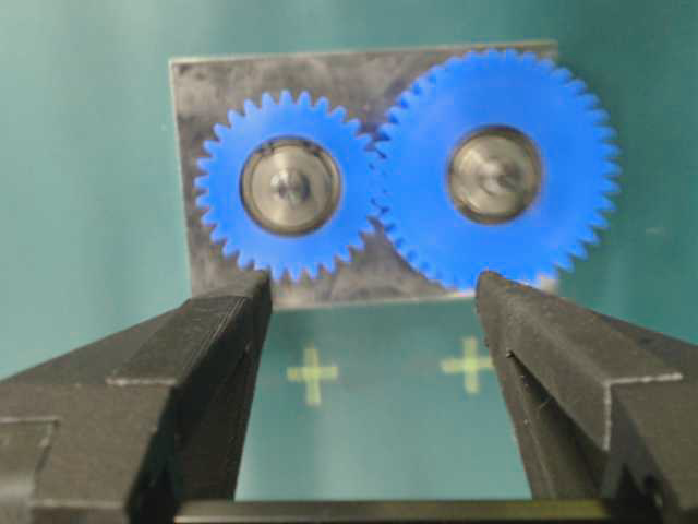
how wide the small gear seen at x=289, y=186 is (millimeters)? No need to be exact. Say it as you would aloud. Fifty-nine millimetres.
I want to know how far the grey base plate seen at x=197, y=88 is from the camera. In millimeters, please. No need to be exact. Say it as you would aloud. Two hundred seventy millimetres.
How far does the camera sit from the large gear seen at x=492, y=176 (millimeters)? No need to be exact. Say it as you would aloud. Two hundred thirty-three millimetres.
